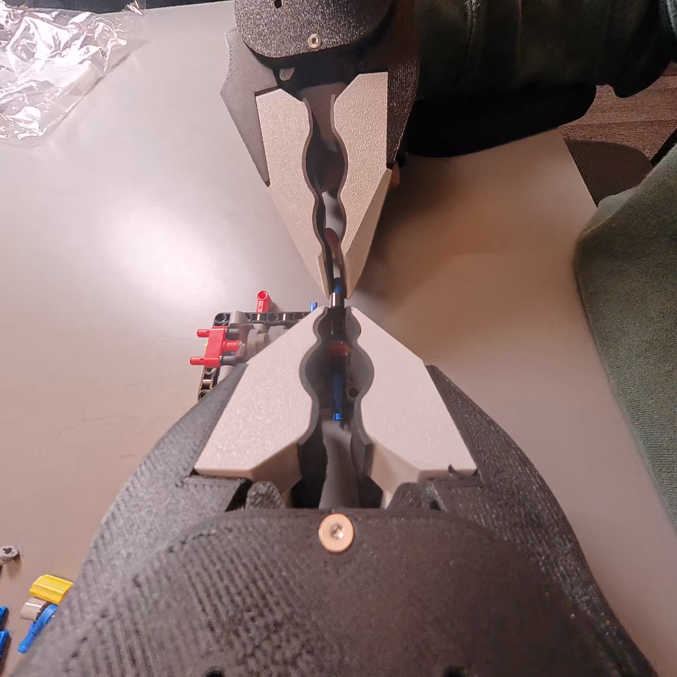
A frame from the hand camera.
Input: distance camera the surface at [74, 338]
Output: Maybe 18.7 cm.
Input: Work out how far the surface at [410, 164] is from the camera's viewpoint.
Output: Its depth is about 23.6 cm.
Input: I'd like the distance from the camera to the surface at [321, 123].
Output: About 15.9 cm from the camera.
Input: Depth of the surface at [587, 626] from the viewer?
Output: Estimated at 4.3 cm.
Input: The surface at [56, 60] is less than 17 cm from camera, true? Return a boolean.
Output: False
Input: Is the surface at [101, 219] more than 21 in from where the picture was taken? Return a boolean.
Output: False
